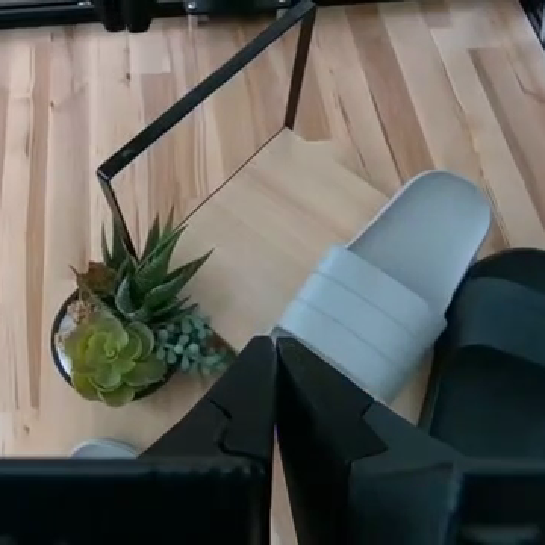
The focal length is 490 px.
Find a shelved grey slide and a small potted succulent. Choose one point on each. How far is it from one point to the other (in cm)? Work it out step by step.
Shelved grey slide: pixel (367, 308), depth ~ 34.8 cm
Small potted succulent: pixel (135, 335), depth ~ 35.3 cm
Gap in the image plane ~ 16.6 cm
Depth gap = 35.3 - 34.8 = 0.5 cm
Straight-line distance = sqrt(gap in the image plane**2 + depth gap**2) = sqrt(16.6**2 + 0.5**2) = 16.6 cm
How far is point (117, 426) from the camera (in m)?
0.402
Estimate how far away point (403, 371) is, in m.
0.347
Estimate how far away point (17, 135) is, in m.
0.513
